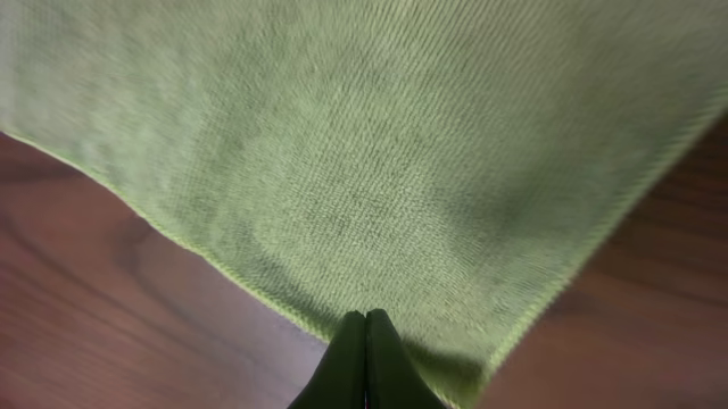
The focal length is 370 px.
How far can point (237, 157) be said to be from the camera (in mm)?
148

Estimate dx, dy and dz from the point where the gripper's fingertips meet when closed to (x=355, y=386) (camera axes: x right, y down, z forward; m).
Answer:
(-0.001, -0.004, -0.034)

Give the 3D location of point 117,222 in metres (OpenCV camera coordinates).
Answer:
(-0.116, 0.009, 0.174)

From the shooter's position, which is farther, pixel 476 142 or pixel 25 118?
pixel 25 118

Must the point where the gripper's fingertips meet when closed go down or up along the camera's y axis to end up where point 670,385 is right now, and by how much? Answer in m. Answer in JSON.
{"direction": "down", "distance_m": 0.024}

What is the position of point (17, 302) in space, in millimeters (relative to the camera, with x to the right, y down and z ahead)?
(-199, 58, 212)

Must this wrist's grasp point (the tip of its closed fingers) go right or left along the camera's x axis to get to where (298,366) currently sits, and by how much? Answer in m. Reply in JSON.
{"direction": "left", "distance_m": 0.027}

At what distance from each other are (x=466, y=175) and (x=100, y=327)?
0.203 meters

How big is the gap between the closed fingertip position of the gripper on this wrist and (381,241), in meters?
0.047

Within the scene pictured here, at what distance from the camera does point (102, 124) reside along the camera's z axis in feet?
0.536

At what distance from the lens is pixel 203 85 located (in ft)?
0.472

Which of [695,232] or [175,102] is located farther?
[175,102]

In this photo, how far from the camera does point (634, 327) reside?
0.385ft

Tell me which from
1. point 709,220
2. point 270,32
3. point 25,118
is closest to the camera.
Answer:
point 709,220

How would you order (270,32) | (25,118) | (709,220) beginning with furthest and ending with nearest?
1. (25,118)
2. (270,32)
3. (709,220)

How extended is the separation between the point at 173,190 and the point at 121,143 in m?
0.033

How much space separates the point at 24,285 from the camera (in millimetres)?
207

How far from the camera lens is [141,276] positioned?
0.583ft

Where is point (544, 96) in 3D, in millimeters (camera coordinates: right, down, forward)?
(55, -32, 111)

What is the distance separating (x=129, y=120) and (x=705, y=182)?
0.208m

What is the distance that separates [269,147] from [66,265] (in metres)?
0.140

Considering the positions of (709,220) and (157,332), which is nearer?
(709,220)

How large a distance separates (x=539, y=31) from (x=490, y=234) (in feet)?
0.210

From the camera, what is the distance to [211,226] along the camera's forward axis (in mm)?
158

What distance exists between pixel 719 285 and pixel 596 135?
5.7cm

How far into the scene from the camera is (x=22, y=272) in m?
0.204

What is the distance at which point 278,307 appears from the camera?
15.4 cm
